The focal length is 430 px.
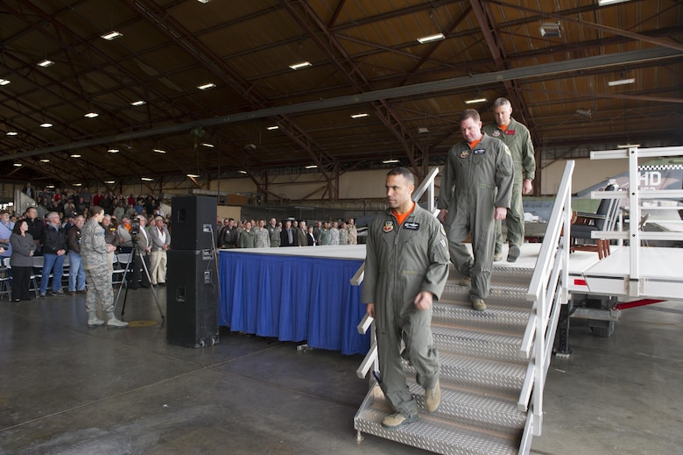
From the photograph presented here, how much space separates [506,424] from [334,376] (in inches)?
84.8

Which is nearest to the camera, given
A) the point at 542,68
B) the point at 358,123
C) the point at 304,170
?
the point at 542,68

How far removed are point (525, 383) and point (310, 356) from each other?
310 cm

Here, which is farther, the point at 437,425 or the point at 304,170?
the point at 304,170

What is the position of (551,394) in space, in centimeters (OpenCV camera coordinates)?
(212, 169, 434)

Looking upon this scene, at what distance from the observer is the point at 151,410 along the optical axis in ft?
12.3

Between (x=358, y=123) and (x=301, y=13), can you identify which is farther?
(x=358, y=123)

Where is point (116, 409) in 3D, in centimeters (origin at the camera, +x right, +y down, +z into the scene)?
(-197, 159, 376)

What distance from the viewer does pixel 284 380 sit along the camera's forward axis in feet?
15.1

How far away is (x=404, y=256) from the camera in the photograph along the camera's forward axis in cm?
305

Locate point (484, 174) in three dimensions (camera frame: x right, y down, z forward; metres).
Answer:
(1.25, -0.46, 3.74)

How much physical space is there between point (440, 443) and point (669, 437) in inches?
78.3

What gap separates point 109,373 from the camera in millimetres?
4703

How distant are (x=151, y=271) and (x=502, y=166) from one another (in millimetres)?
9831

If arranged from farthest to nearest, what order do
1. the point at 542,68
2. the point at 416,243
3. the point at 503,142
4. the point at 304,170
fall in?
the point at 304,170 → the point at 542,68 → the point at 503,142 → the point at 416,243

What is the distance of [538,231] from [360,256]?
29.5 ft

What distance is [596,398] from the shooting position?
4246 millimetres

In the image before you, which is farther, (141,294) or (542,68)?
(542,68)

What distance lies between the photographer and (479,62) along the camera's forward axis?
48.8 feet

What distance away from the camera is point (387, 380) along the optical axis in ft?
10.3

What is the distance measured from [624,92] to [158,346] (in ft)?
59.3

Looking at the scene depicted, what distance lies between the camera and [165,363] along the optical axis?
16.5 feet

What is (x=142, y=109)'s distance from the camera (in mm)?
23891
